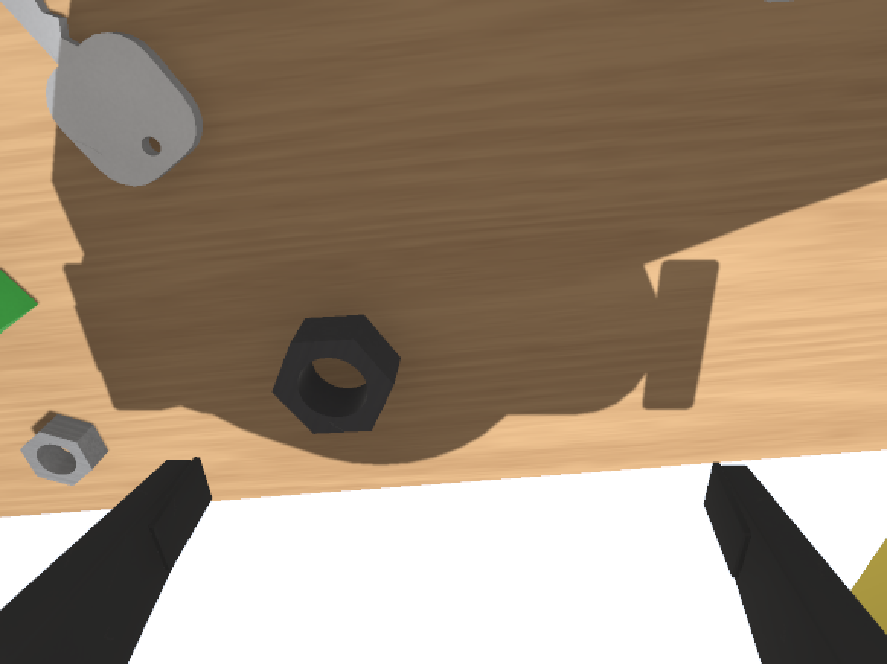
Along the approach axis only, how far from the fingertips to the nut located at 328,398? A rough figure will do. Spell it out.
twenty-nine millimetres
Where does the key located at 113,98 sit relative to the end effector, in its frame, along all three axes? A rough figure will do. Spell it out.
left: seventy millimetres; up: seventy-two millimetres; forward: thirty-three millimetres
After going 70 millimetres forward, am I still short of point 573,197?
no
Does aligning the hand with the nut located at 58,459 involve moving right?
no
